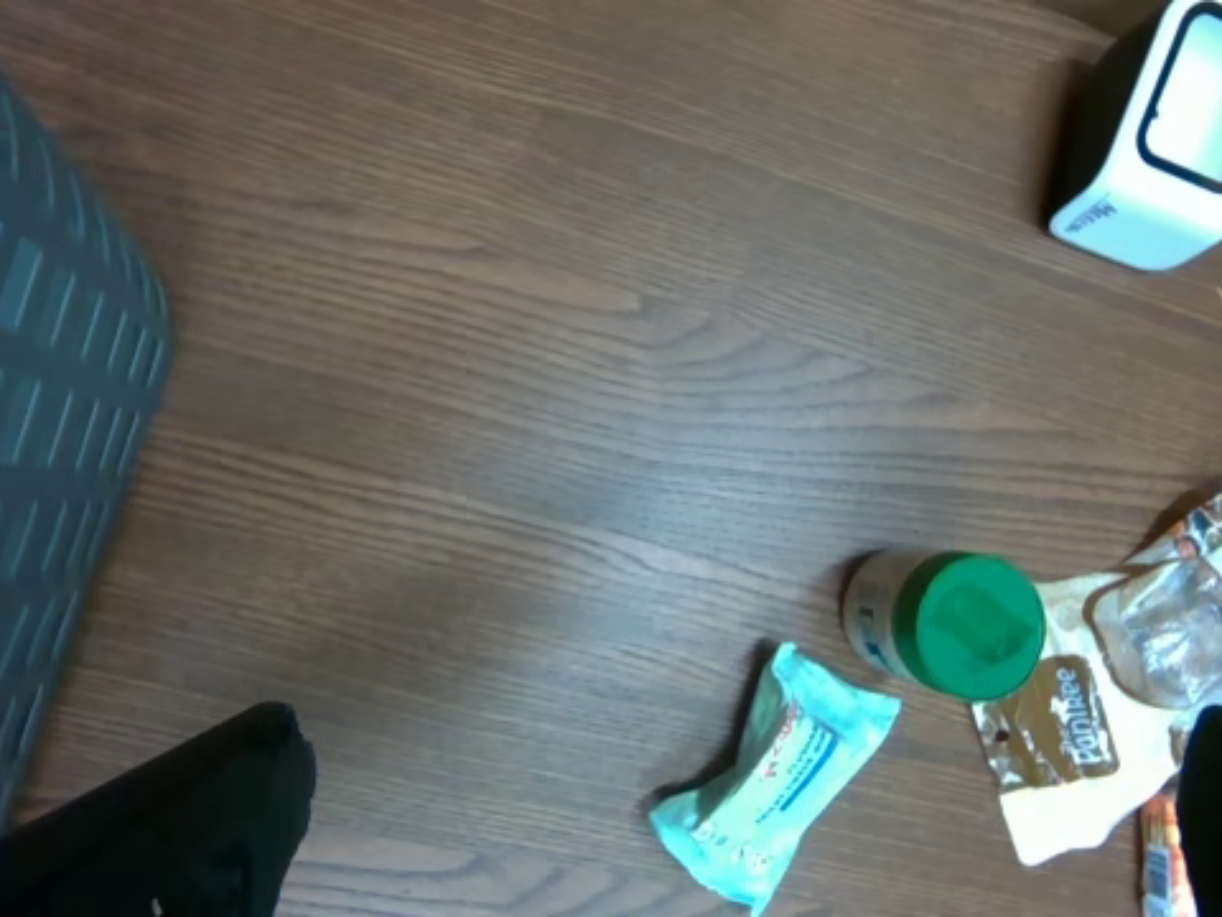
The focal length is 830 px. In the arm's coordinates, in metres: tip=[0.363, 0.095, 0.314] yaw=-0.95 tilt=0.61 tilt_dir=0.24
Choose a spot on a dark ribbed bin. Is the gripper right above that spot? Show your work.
Dark ribbed bin: at (34, 345)
Going straight down, the gripper lands at: (543, 593)
Error right in the image ≈ -0.164 m
Error up in the image ≈ 0.083 m
Image right, in the arm's axes = (cos(yaw), sin(yaw)) = (cos(-0.95), sin(-0.95)) = (0.582, -0.813)
Image up, in the arm's axes = (-sin(yaw), cos(yaw)) = (0.813, 0.582)
Move = error right × image right + error up × image up = -0.164 × (0.582, -0.813) + 0.083 × (0.813, 0.582) = (-0.028, 0.182) m
New position = tip + move = (0.363, 0.095) + (-0.028, 0.182) = (0.335, 0.277) m
Distance to move = √((-0.028)² + 0.182²) = 0.184 m
Lined up (within 0.02 m)? 0.184 ≥ 0.02, so no
